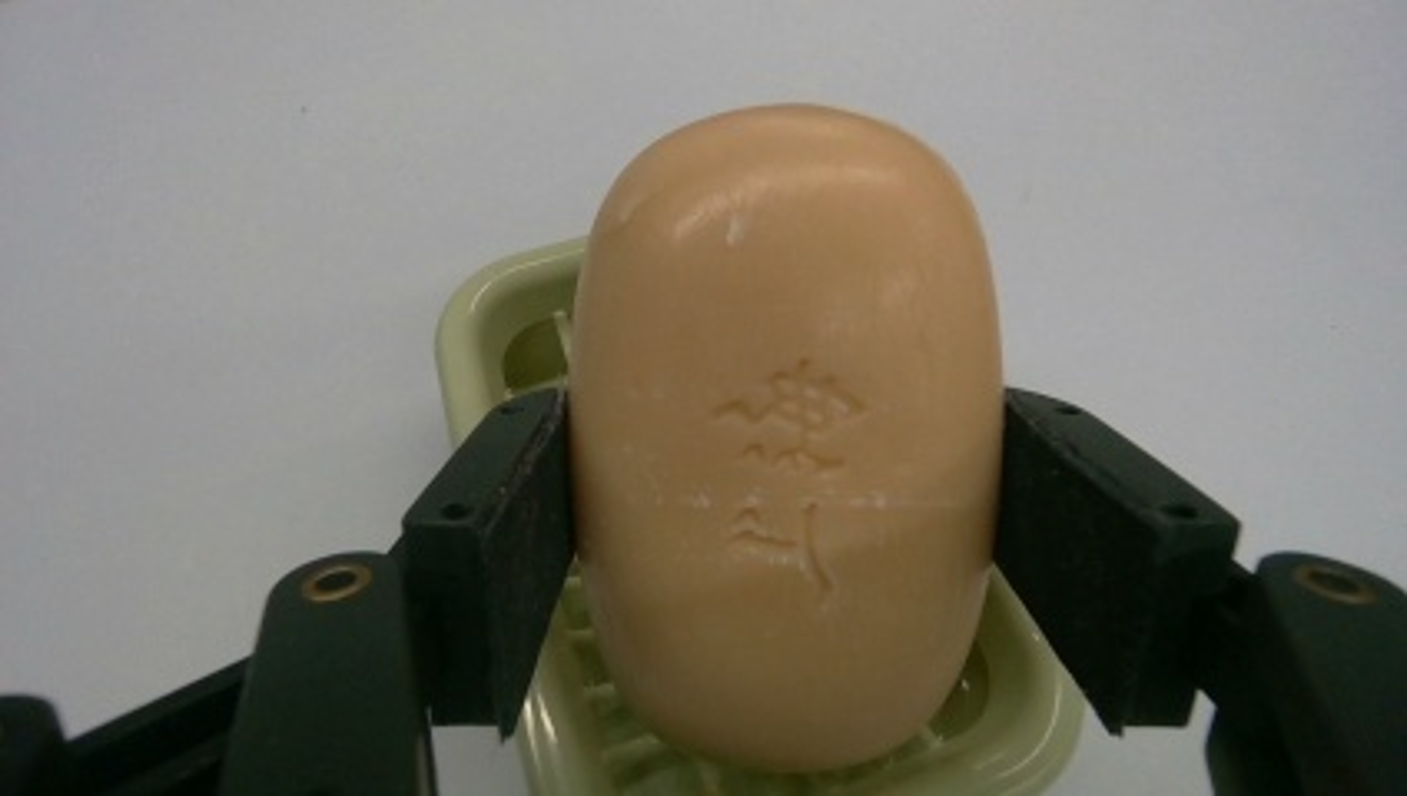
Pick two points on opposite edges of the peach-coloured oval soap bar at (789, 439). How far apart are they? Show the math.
Actual size ≈ 5.3 cm
Endpoints: (572, 439), (1000, 439)
Size in pixels = 1000 − 572 = 428 px
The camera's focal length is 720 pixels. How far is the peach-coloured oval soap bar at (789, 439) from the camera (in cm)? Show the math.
Depth = focal length × actual size / size in pixels = 720 × 5.3 / 428 = 8.9 cm
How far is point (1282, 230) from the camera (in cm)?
19.2
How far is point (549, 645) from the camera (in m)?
0.095
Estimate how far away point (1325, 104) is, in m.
0.215
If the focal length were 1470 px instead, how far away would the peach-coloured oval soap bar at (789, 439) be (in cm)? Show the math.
Depth = focal length × actual size / size in pixels = 1470 × 5.3 / 428 = 18.2 cm
